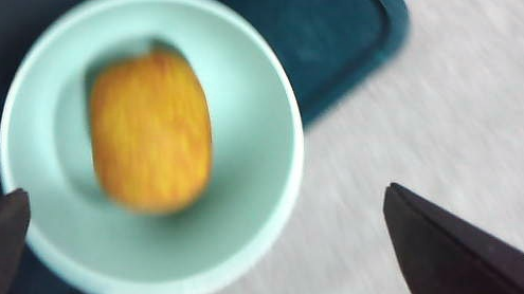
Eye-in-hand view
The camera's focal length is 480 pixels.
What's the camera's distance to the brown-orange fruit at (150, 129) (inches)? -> 8.2 inches
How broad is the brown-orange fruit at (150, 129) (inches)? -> 2.1 inches
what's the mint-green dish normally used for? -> It's normally used to hold or serve food.
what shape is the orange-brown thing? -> rounded, roughly oval
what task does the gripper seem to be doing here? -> picking or placing the orange-brown item
